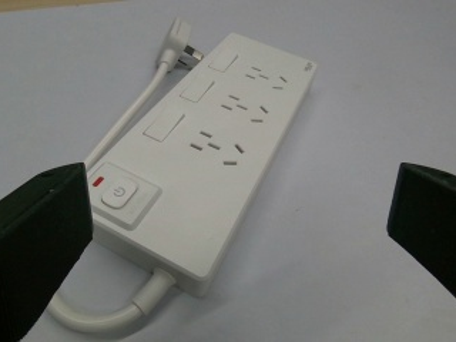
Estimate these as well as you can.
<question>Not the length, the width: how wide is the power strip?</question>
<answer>About 8.3 cm</answer>
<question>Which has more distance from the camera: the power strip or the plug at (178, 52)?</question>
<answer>The plug</answer>
